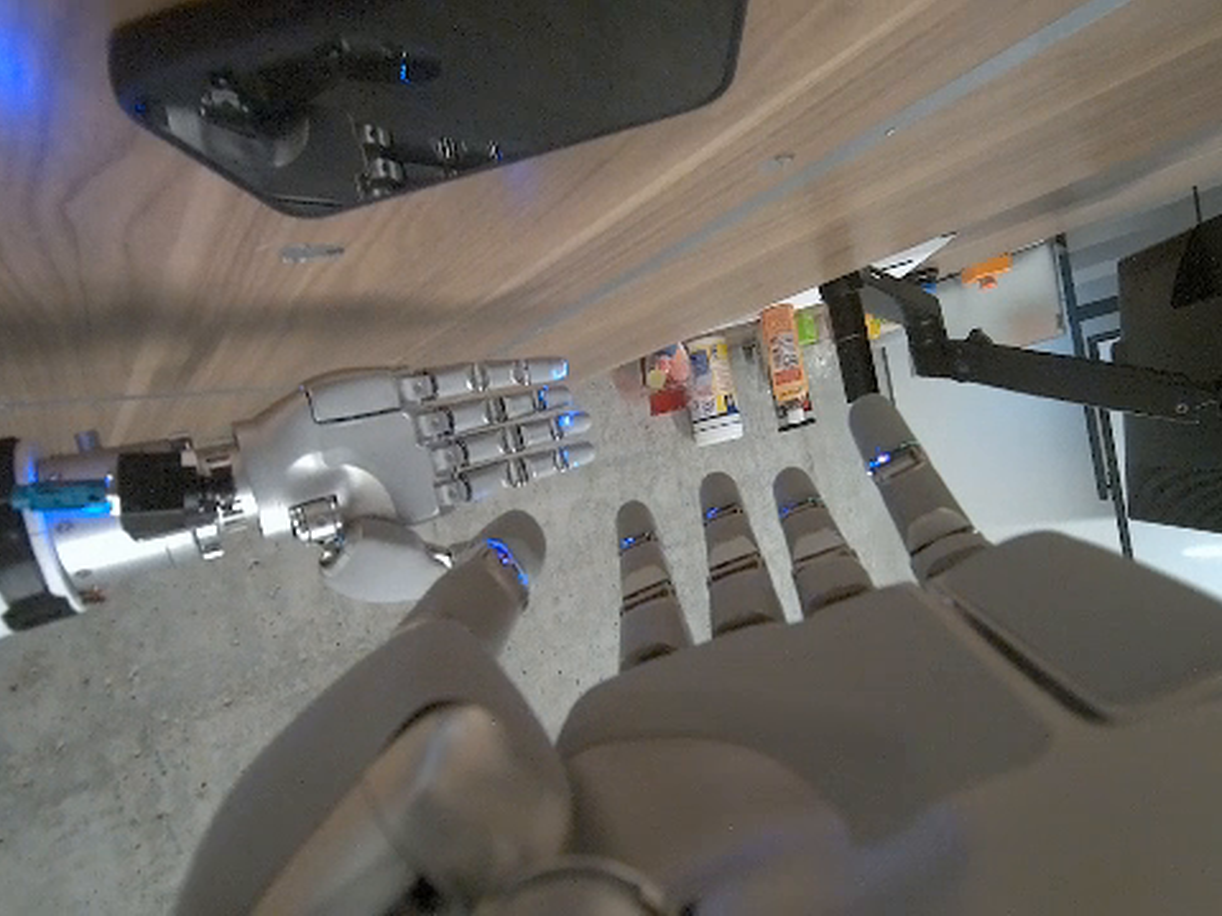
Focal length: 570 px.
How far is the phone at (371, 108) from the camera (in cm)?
17.3
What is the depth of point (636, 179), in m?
0.276
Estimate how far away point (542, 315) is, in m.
0.482
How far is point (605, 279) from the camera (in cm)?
41.5
